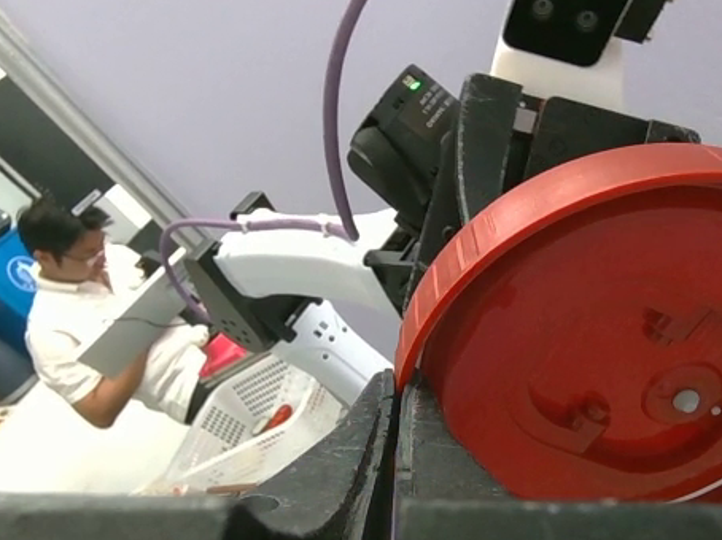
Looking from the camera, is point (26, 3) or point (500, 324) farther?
point (26, 3)

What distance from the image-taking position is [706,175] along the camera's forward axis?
4.32 inches

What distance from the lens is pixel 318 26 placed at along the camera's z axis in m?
0.728

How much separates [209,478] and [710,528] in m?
1.245

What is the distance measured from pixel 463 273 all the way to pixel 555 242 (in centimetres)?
2.4

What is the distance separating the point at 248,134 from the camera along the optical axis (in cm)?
81.6

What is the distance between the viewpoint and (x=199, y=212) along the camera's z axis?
89.0 cm

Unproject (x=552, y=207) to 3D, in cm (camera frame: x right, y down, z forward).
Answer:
(3.6, -1.2, 11.6)

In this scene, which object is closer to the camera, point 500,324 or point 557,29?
point 500,324

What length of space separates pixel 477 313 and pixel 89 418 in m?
1.888

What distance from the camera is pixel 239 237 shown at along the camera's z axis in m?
0.527

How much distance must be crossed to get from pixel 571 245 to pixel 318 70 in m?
0.670

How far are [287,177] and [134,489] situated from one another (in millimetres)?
1174

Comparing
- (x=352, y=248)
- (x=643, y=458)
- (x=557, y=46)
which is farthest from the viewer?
(x=352, y=248)

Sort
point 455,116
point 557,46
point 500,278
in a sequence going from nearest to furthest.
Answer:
point 500,278 → point 557,46 → point 455,116

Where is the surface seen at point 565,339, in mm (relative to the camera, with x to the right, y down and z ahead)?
(49, 17, 145)

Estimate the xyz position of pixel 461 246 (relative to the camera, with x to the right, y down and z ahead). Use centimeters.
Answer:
(2.1, -0.5, 13.1)

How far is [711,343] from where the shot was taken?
0.144m

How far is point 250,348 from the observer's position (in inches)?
23.84

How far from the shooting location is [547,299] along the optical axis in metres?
0.139

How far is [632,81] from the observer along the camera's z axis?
0.697m

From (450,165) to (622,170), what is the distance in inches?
5.16
